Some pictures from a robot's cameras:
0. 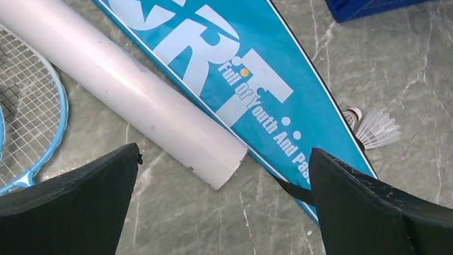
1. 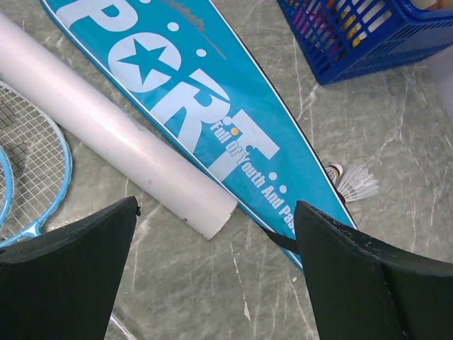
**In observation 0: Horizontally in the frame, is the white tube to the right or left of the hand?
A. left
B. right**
A

